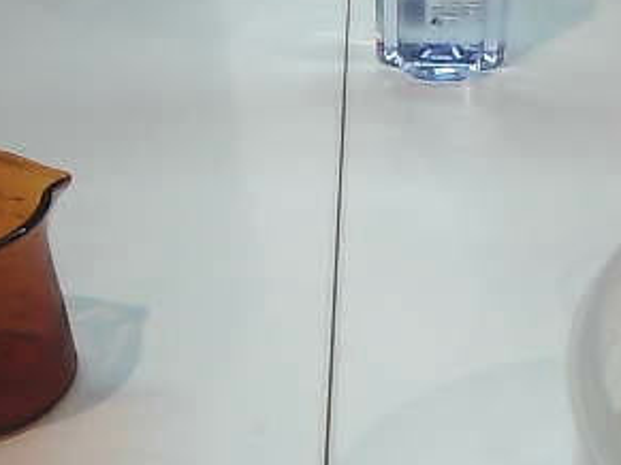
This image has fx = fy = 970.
Looking at the spot at x=444, y=459 and the spot at x=250, y=308, the one further back is the spot at x=250, y=308.
The z-distance from the camera to the spot at x=436, y=197 is 14.6 inches.
The estimated depth of the spot at x=453, y=350 from the camera is 11.7 inches.
Measured from the camera, the spot at x=581, y=126 is 16.2 inches away.
Judging by eye, the spot at x=148, y=259 is 13.6 inches from the camera.
As the crow flies, the spot at x=199, y=434 to the spot at x=581, y=126 is 8.9 inches.
The range from the camera to the spot at x=199, y=434 is 10.8 inches.
